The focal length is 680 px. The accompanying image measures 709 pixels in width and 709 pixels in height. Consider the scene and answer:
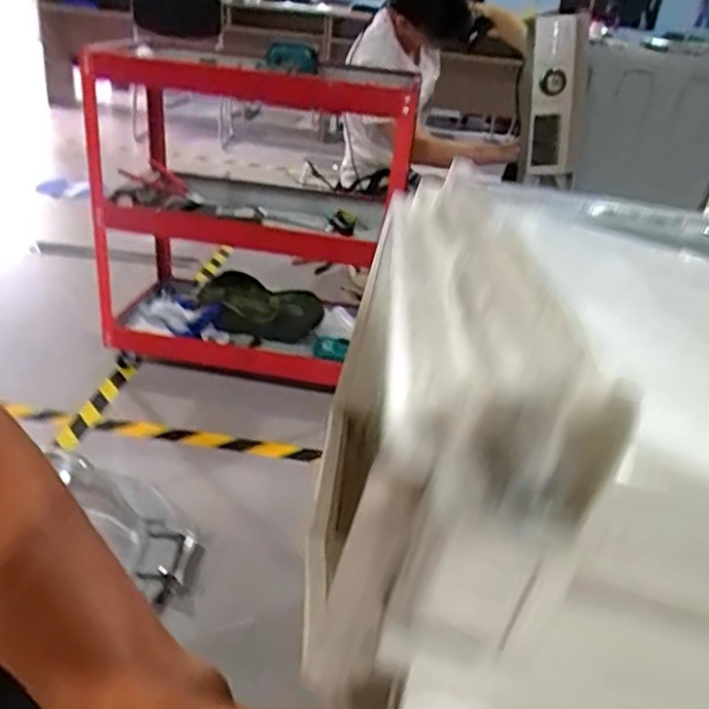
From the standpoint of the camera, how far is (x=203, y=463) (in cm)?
134.9

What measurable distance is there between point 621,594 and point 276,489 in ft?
4.100

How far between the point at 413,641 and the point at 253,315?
1.655 m

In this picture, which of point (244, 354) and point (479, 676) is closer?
point (479, 676)

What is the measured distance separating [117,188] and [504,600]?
1.539m

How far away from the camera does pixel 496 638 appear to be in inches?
2.88

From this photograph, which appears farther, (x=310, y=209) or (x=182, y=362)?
(x=310, y=209)

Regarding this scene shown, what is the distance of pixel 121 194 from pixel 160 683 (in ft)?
4.468

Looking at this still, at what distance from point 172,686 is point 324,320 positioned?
154.1 cm

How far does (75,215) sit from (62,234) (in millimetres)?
102

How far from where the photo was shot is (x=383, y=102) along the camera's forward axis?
1.294 m

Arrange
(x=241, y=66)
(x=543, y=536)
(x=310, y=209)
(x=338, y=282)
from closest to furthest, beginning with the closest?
(x=543, y=536), (x=241, y=66), (x=310, y=209), (x=338, y=282)

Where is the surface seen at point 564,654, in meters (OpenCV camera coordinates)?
(0.026, 0.037, 0.084)

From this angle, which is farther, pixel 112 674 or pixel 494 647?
pixel 112 674

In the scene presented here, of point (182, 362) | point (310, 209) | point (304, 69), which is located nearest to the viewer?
point (304, 69)

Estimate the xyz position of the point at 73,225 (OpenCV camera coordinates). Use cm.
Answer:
(-108.1, -49.5, 261.2)

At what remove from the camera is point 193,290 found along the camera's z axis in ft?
5.810

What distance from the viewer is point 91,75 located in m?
1.293

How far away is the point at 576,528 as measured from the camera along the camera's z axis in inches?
2.59

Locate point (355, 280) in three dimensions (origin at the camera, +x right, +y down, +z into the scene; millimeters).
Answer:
(5, -238, 2178)

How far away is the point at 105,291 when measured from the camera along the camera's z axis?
1551mm

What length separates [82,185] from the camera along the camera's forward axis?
2.707 m

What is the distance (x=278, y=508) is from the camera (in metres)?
1.270
